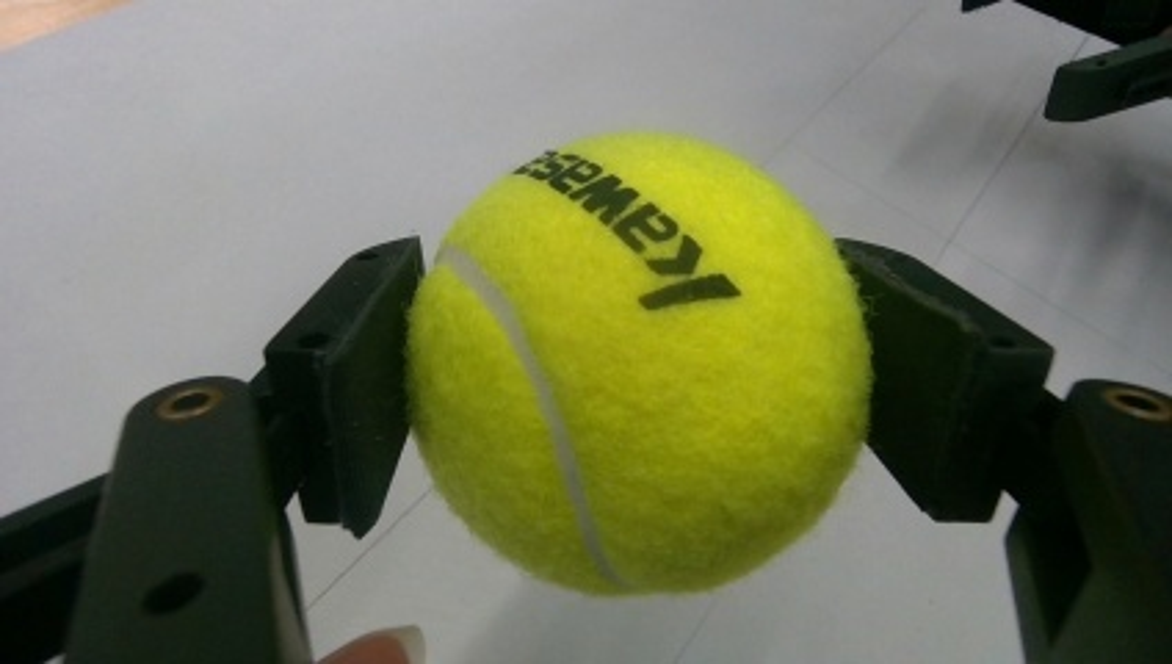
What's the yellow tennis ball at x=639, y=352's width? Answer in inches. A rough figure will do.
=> Roughly 3 in
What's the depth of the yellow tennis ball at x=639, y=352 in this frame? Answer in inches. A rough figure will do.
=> Roughly 3 in
